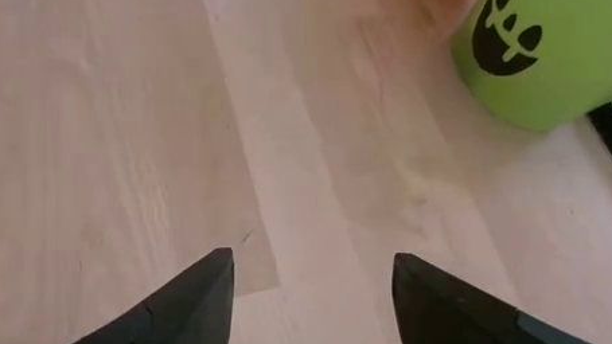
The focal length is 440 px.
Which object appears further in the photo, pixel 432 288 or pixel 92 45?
pixel 92 45

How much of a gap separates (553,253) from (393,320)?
132mm

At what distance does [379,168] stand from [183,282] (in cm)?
20.0

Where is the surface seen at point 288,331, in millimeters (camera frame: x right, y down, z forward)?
(-8, 74, 199)

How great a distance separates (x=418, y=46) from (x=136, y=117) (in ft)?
0.724

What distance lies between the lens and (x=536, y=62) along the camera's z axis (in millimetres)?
290

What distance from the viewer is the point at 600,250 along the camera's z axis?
0.302 metres

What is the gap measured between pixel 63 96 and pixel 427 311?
20.7 cm

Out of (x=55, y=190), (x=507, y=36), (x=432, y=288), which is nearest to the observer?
(x=432, y=288)

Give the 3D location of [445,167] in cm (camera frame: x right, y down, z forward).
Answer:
(9.0, -0.3, 28.8)

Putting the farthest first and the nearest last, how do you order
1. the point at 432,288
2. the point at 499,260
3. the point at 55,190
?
the point at 499,260 > the point at 55,190 > the point at 432,288

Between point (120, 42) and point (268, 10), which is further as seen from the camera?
point (268, 10)

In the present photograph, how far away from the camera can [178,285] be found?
0.079 meters

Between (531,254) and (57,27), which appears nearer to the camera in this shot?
(57,27)

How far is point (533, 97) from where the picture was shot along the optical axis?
30.8 cm

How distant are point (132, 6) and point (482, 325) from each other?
0.865 ft

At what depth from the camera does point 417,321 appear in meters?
0.092

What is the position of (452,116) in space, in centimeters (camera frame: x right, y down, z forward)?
(10.3, -3.9, 31.6)

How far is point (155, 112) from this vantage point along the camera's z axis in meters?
0.231

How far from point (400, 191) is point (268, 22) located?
0.142 meters

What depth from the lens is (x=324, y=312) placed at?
210 millimetres

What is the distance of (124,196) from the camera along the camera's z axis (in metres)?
0.202

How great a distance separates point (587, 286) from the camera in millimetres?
280
